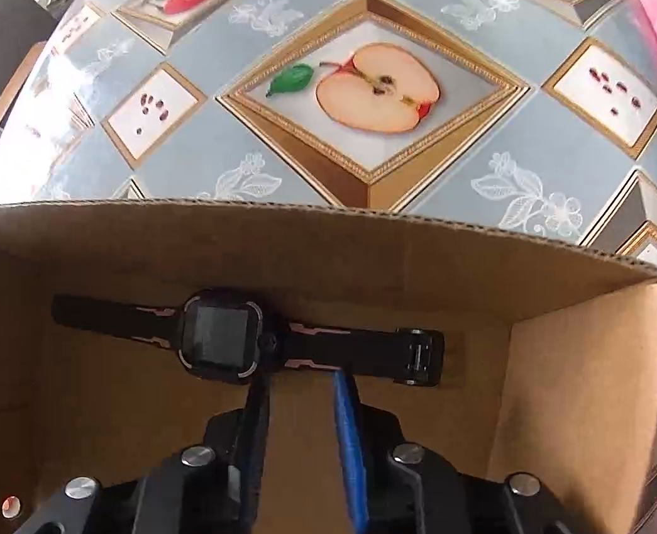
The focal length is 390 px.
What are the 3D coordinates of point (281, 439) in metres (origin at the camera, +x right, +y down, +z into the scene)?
(-0.021, 0.080, 0.167)

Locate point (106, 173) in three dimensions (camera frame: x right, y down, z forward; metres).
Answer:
(-0.148, -0.065, 0.224)

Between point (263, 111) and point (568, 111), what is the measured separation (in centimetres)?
17.3

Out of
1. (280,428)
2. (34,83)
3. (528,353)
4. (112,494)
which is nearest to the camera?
(112,494)

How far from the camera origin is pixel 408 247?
8.1 centimetres

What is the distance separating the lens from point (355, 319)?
0.17 meters

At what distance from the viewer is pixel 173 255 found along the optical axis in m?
0.13

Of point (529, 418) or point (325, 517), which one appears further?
point (325, 517)

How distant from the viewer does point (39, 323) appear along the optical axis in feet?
0.67

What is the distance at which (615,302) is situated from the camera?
2.72 inches

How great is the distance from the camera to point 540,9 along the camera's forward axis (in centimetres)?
18.7

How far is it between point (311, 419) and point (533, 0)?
29.5 centimetres

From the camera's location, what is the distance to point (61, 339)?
0.657ft

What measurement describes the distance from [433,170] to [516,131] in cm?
5.3

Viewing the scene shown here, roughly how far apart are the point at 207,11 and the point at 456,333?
284 millimetres

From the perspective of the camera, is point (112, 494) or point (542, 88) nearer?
point (112, 494)

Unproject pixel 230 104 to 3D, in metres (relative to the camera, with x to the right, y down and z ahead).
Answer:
(-0.058, -0.100, 0.217)

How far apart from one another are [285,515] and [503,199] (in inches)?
7.27

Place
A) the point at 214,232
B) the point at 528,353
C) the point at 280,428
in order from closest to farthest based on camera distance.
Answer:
the point at 214,232 → the point at 528,353 → the point at 280,428

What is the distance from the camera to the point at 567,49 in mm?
176

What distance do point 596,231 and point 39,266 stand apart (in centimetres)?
32.4

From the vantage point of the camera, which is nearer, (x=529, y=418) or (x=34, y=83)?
(x=529, y=418)

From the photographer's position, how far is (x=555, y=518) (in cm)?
5.5
